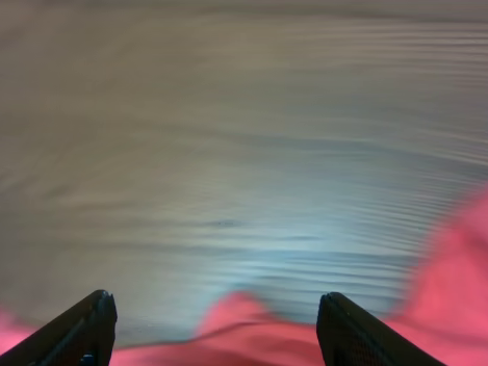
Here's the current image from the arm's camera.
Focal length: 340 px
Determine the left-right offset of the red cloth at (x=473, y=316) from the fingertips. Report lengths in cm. 20.2 cm right
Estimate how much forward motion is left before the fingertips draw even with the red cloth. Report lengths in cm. 12.6 cm
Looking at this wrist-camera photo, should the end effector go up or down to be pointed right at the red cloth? down
